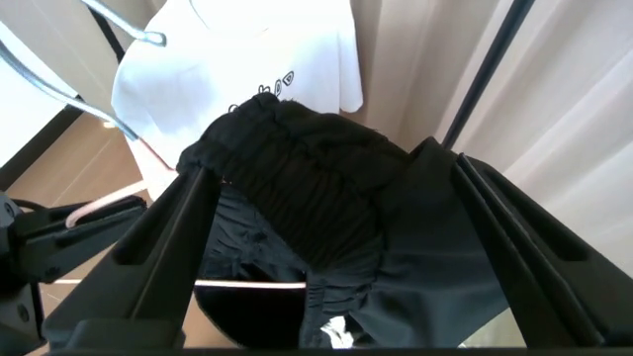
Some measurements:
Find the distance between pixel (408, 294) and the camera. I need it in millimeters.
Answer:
150 millimeters.
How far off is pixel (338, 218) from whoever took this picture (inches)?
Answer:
5.0 inches.
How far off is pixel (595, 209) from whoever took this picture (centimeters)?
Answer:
92.6 centimeters.
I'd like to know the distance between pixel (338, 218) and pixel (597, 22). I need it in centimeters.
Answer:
69.9 centimeters.
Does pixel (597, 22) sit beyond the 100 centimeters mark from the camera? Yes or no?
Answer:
No.
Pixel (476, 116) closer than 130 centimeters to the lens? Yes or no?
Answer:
Yes.
